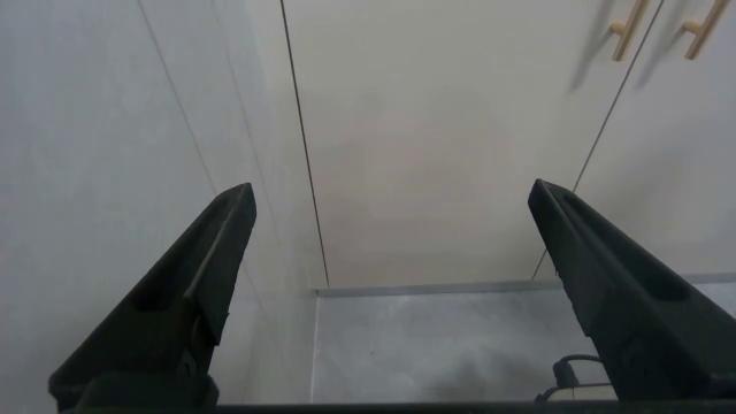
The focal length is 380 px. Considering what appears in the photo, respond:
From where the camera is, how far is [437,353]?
0.732 m

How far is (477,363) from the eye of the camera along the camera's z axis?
28.34 inches

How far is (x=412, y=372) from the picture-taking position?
70.8 centimetres

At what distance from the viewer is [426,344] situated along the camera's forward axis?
743 mm

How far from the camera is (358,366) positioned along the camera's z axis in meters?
0.713

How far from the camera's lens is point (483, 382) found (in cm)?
69.8

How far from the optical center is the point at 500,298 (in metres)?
0.816

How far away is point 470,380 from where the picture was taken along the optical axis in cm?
70.1

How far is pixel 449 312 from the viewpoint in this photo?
2.586 ft
